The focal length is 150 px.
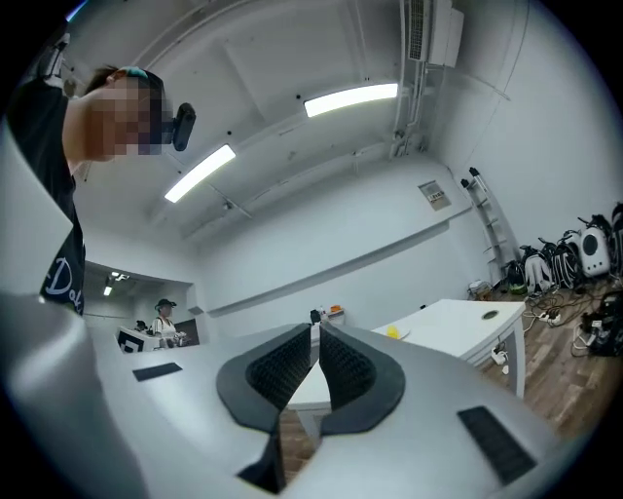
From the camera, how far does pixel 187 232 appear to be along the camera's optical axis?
2800 mm

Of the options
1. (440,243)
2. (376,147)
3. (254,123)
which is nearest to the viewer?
(254,123)

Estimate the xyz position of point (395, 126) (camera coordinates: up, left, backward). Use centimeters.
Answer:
(198.0, -133.3, -174.8)

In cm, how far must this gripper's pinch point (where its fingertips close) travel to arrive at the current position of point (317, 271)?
222.0

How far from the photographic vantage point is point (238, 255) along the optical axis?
9.098ft

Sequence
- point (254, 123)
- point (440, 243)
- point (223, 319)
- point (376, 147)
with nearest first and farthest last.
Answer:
point (254, 123)
point (440, 243)
point (376, 147)
point (223, 319)

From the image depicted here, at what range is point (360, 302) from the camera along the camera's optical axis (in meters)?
2.111

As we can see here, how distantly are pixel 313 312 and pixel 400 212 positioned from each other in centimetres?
209.3

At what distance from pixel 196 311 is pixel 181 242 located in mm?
1568

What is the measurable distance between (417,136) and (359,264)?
2.780 m

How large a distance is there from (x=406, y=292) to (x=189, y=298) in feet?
13.750

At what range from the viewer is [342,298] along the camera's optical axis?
219.6 cm

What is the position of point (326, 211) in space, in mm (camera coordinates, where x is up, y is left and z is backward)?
(670, -253, -2519)

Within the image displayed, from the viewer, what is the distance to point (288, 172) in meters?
2.395

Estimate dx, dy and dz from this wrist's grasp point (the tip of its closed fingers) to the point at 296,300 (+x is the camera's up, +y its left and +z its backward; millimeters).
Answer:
(-781, 253, -2254)

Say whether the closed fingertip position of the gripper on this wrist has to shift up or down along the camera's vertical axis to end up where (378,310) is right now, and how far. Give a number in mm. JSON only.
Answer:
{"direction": "down", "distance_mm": 849}

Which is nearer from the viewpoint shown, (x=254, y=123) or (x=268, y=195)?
(x=254, y=123)

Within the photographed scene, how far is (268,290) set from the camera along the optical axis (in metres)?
2.438

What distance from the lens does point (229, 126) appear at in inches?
60.30

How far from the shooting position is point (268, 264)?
8.385ft

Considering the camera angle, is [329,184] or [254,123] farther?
[329,184]

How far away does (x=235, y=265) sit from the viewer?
2739 mm

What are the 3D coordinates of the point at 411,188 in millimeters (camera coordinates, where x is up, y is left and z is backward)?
(1104, -1772, -2233)

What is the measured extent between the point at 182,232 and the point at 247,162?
7.610 feet

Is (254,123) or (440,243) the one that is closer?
(254,123)

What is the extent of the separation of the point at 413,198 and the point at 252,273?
317.0 cm

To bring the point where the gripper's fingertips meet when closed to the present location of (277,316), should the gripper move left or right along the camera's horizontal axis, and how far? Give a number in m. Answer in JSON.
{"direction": "left", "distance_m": 0.579}
